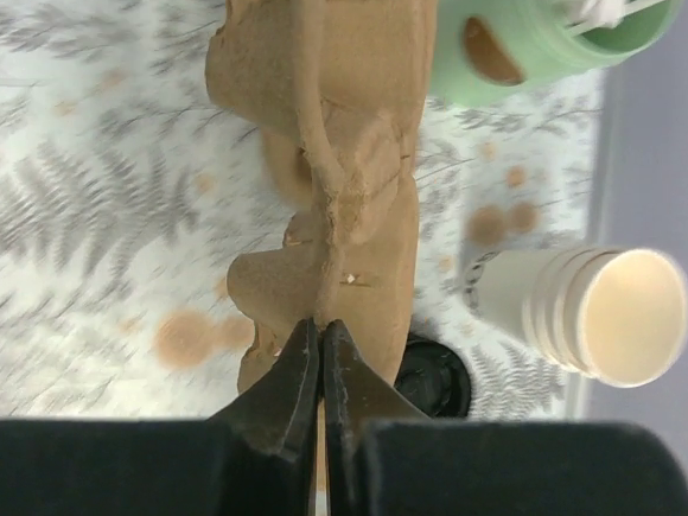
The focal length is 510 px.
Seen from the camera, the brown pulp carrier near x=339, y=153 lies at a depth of 0.127 m.
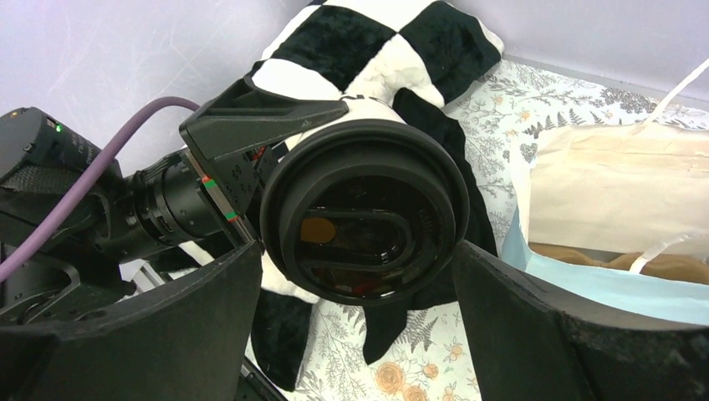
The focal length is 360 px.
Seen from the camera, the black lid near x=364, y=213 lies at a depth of 0.145 m.
